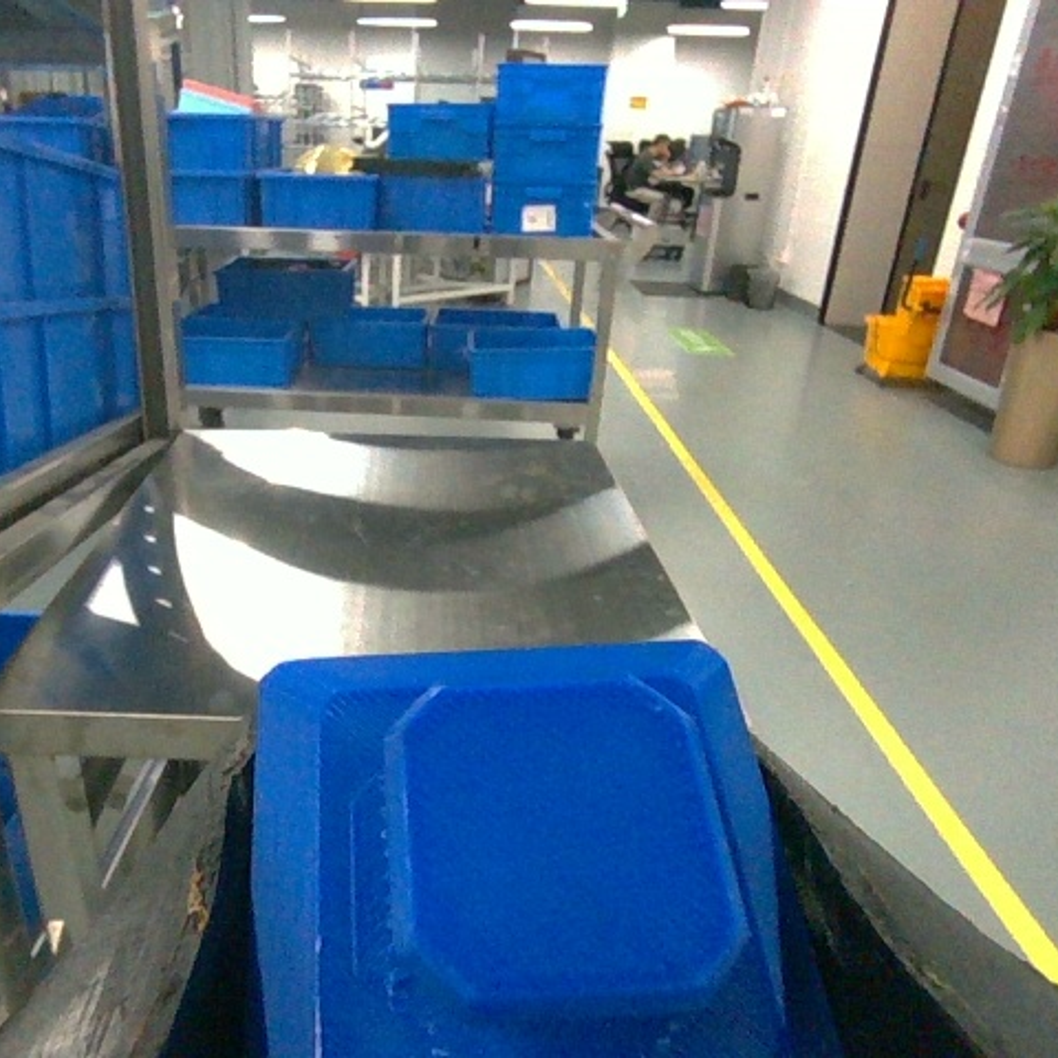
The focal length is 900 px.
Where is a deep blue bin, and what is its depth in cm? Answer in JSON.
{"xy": [514, 858], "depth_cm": 6.7}
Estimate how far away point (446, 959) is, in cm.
6.3
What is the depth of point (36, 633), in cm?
71.0
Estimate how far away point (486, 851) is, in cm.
6.7
